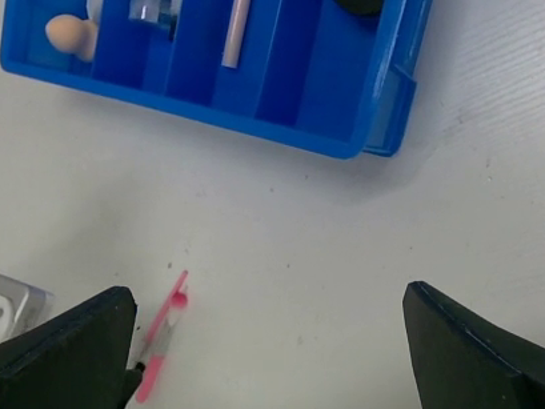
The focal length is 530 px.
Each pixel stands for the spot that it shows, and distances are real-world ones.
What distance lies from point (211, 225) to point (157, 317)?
0.107 metres

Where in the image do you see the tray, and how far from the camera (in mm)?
(191, 112), 357 mm

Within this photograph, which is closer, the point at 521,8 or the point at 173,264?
the point at 521,8

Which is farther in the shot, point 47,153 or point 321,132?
point 47,153

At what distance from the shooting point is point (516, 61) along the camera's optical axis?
33.3cm

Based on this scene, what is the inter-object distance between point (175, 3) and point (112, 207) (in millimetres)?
200

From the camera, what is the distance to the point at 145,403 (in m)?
0.500

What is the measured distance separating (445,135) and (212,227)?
20.7 centimetres

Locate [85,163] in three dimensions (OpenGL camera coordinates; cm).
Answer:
(-18.5, 4.1, -52.9)

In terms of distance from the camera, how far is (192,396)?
47.1 centimetres

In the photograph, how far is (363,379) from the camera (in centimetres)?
39.0

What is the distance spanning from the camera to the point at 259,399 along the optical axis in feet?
1.431

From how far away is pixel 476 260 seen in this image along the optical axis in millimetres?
347

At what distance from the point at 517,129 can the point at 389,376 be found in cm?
19.3

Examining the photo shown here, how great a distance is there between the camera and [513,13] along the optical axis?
0.333 meters

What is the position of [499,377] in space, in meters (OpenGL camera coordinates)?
(0.035, -0.027, -0.080)

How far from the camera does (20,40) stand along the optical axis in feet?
1.531
